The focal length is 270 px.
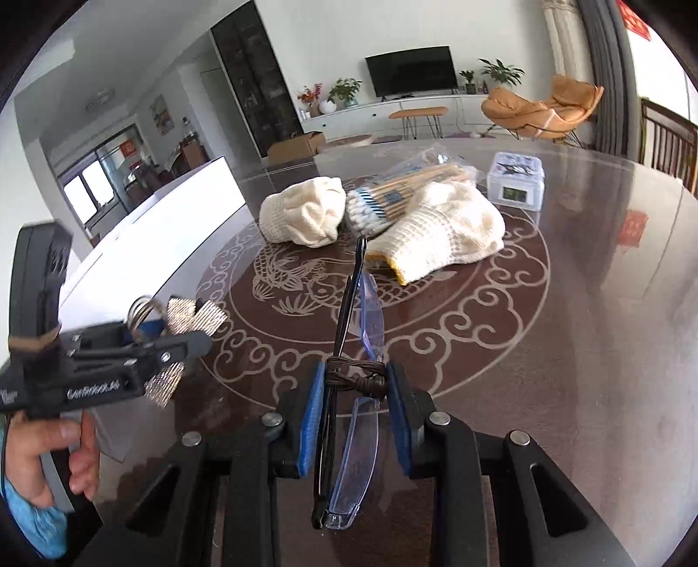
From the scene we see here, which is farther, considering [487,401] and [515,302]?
[515,302]

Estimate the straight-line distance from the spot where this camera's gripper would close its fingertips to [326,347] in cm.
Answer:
4.6

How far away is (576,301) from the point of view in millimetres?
137

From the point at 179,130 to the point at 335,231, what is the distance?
4.934 m

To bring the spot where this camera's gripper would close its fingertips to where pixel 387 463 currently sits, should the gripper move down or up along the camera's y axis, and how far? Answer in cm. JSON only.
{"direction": "down", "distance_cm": 4.3}

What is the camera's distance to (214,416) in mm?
154

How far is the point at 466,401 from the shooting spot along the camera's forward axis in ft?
0.401

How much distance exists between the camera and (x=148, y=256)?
0.289 m

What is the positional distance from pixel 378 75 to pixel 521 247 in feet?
9.728

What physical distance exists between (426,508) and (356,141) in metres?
2.812

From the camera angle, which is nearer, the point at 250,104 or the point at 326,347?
the point at 326,347

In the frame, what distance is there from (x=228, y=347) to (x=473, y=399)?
0.178m

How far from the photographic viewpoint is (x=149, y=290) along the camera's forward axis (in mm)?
298

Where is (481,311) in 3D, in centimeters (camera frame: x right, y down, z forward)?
(8.1, 0.7, 15.7)

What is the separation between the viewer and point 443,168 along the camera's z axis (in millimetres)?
238

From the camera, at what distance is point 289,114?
2.676 meters

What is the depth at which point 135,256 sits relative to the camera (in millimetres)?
270

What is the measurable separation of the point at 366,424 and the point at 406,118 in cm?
271.6

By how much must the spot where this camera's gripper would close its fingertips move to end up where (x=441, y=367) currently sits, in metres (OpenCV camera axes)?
(0.048, 0.001, 0.011)

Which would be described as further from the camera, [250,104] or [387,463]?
[250,104]

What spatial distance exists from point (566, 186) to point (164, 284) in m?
0.562

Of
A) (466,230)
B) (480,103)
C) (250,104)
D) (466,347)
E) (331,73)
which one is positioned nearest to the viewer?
(466,347)

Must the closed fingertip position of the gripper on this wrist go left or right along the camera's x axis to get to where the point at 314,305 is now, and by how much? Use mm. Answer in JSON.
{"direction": "left", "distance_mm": 31}

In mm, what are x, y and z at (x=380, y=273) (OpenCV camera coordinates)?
(21, -20, 206)

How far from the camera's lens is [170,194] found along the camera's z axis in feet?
0.991

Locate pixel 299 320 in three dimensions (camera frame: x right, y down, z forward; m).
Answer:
(-0.040, 0.015, 0.195)

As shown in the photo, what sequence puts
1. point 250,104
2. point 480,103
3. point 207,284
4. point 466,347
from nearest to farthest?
point 466,347 < point 207,284 < point 480,103 < point 250,104
